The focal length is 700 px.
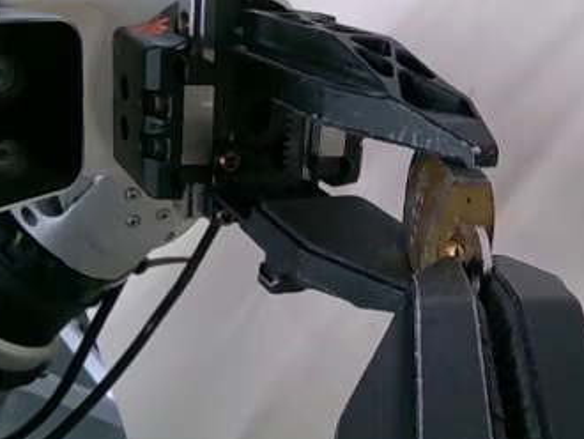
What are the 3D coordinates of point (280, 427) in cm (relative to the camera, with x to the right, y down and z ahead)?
(-0.4, 8.8, 29.7)

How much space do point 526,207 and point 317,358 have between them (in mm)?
109

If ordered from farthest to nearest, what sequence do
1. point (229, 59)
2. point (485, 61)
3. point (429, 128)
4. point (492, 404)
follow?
point (485, 61), point (229, 59), point (429, 128), point (492, 404)

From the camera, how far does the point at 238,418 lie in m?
0.318

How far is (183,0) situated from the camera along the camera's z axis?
153 mm

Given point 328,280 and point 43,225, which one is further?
point 43,225

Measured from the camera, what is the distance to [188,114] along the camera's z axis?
0.157m

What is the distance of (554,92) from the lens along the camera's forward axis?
0.288 m

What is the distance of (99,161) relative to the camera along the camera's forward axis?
0.575 ft

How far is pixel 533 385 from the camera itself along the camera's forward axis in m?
0.065

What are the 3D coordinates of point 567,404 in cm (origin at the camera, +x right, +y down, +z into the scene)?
(2.5, 1.7, 6.2)

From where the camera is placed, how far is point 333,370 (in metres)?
0.292

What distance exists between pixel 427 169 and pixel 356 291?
0.092ft

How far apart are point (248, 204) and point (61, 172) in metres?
0.041

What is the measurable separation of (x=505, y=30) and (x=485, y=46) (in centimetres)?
1.2

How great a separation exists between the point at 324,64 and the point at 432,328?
0.244 ft

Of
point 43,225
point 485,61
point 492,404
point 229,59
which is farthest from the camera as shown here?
point 485,61

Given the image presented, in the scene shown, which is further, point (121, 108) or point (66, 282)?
point (66, 282)

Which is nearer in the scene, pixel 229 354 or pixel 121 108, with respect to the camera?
pixel 121 108

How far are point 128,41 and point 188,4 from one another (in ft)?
0.057

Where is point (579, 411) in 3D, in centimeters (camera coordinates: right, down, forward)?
(2.6, 1.8, 6.1)

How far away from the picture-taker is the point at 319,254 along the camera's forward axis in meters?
0.138

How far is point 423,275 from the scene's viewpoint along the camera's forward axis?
0.083 meters
